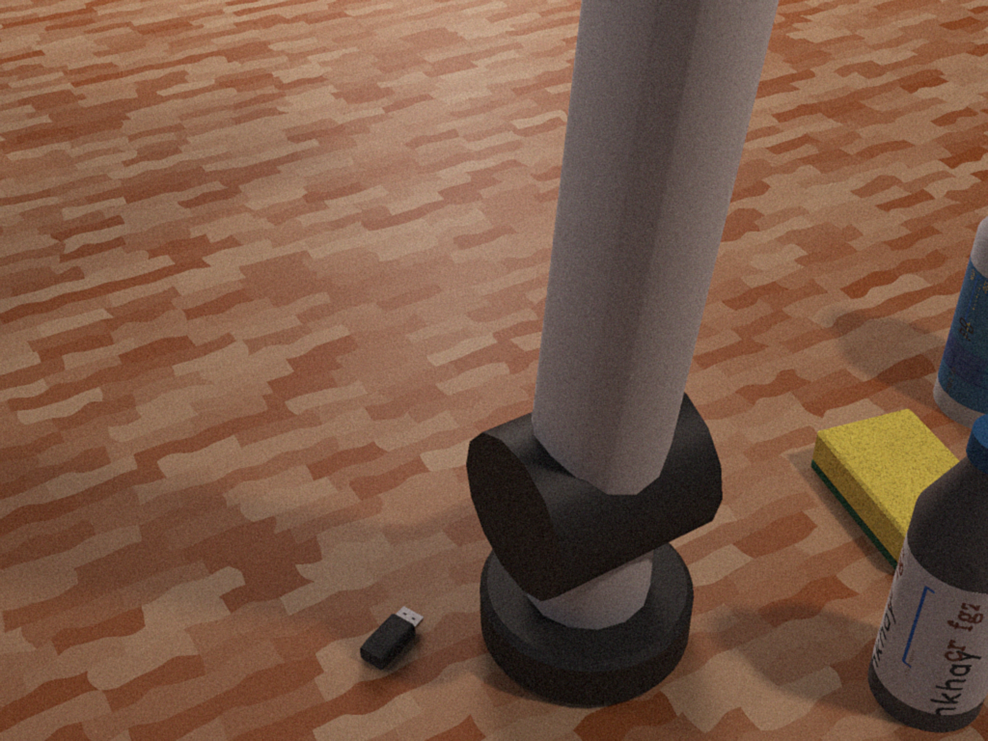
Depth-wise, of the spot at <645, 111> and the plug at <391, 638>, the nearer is the spot at <645, 111>.
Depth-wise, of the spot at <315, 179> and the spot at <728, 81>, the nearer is the spot at <728, 81>.
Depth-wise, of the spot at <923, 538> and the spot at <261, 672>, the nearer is the spot at <923, 538>.
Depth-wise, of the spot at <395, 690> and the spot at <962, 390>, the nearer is the spot at <395, 690>.
